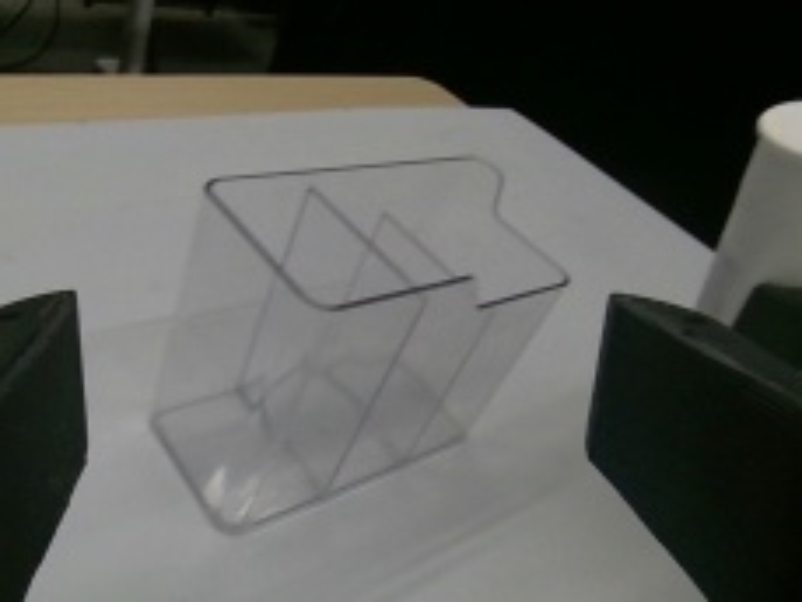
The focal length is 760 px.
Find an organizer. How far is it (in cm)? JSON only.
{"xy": [267, 421], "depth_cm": 22.3}
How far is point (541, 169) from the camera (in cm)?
57.1
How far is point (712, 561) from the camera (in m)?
0.08
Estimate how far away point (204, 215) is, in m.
0.22
